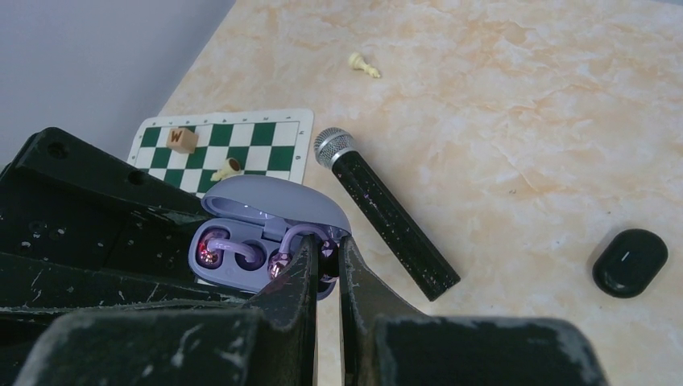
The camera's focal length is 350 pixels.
How much farther than the spot at (x=206, y=317) is the spot at (x=391, y=149) from the camera?
A. 578 mm
B. 398 mm
B. 398 mm
How much farther than the spot at (x=305, y=222) is the spot at (x=365, y=207) from the camera?
A. 52 mm
B. 113 mm
C. 247 mm
C. 247 mm
Let me know whether the spot at (x=556, y=194) is farther from the camera than 700 mm.
A. Yes
B. No
B. No
